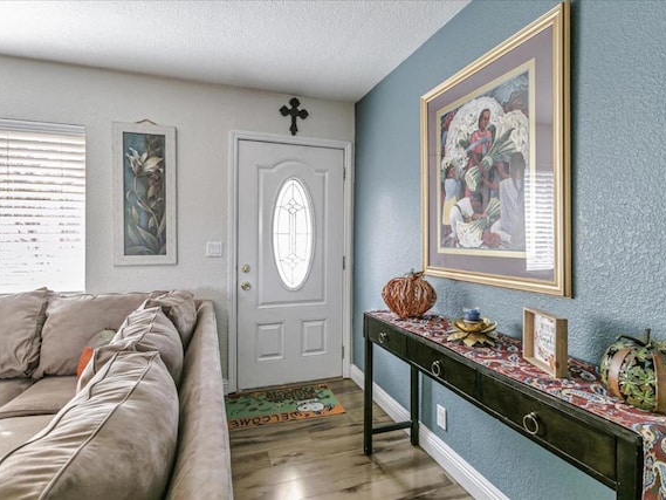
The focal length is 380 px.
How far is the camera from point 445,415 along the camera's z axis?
2.06 metres

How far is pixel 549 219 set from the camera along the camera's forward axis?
4.70 feet

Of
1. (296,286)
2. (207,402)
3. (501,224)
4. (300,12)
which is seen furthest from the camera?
(296,286)

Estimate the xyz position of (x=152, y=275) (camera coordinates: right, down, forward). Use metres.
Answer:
(-1.33, 0.19, 2.79)

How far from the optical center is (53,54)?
2.42 meters

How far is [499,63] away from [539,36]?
22 cm

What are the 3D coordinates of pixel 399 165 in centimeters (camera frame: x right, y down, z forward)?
(45, -57, 254)

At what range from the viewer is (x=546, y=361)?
119 cm

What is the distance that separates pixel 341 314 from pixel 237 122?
70.6 inches

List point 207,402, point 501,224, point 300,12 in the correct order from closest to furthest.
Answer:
point 207,402 → point 501,224 → point 300,12

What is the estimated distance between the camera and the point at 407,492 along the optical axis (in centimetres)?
186

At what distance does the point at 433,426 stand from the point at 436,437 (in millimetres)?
56

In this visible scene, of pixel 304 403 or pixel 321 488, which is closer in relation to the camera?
pixel 321 488

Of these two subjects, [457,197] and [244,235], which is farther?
[244,235]

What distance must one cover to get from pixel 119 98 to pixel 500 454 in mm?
3175

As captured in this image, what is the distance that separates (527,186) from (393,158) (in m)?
1.21

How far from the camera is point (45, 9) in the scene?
196cm

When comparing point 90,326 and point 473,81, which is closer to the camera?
point 473,81

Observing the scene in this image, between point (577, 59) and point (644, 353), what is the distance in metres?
1.03

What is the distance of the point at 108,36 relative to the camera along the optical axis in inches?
87.1

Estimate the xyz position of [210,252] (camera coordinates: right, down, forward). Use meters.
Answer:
(-0.95, 0.02, 2.92)

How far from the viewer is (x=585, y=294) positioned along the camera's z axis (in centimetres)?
133

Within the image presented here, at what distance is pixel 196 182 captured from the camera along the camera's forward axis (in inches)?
113
